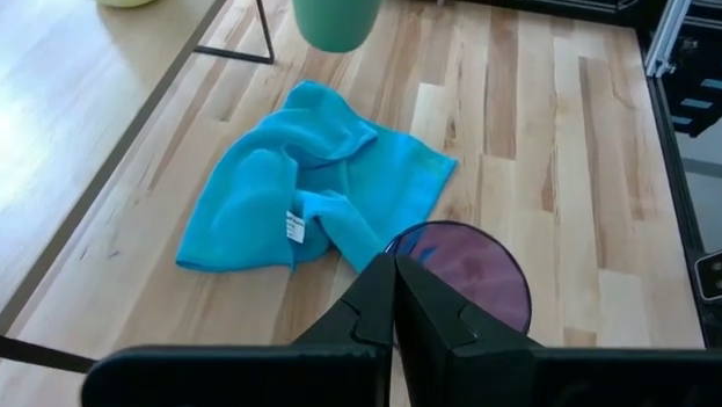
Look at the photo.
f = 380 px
How much distance separates the camera from the point at x=176, y=210?
A: 17.7 centimetres
B: 40.7 centimetres
C: 61.6 centimetres
D: 26.9 centimetres
Answer: B
Can you tell how far the point at x=8, y=270 is from the camera?
A: 34.6 centimetres
B: 22.2 centimetres
C: 54.0 centimetres
Answer: B
Tell me the distance between the camera and the point at x=676, y=155.
A: 28.7 centimetres
B: 46.7 centimetres
Answer: B
The point at x=354, y=85 and the point at x=440, y=16: which is further from the camera?
A: the point at x=354, y=85
B: the point at x=440, y=16
Answer: B
